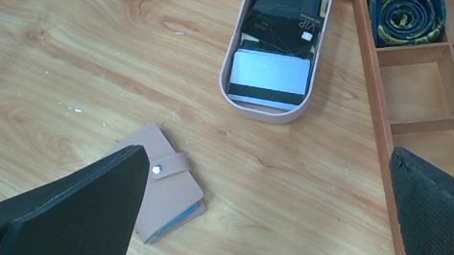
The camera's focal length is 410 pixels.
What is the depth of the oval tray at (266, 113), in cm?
47.0
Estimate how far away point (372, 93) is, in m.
0.454
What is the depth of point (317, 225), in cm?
43.4
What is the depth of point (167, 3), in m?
0.536
